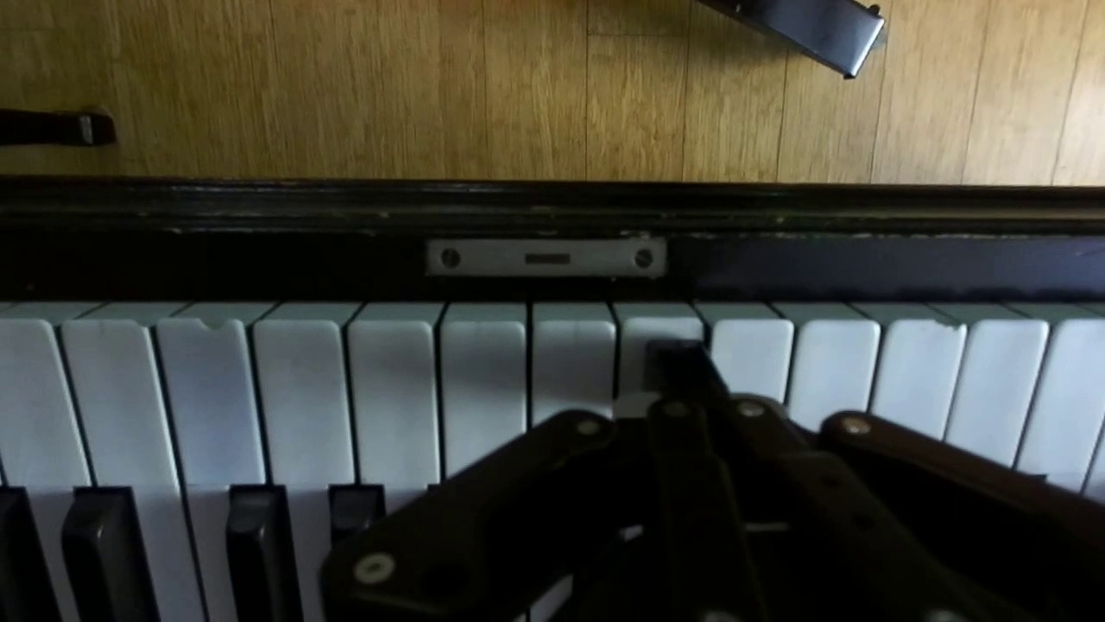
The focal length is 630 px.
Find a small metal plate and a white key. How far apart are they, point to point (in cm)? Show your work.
Small metal plate: at (458, 257), depth ≈ 17.8 cm
White key: at (481, 326), depth ≈ 16.3 cm
Gap in the image plane ≈ 2.1 cm
Depth gap = 17.8 - 16.3 = 1.5 cm
Straight-line distance = sqrt(gap in the image plane^2 + depth gap^2) = sqrt(2.1^2 + 1.5^2) = 2.6 cm
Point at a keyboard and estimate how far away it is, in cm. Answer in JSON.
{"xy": [178, 400], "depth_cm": 16.5}
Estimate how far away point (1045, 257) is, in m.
0.186
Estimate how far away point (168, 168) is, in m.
0.838
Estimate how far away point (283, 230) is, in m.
0.174
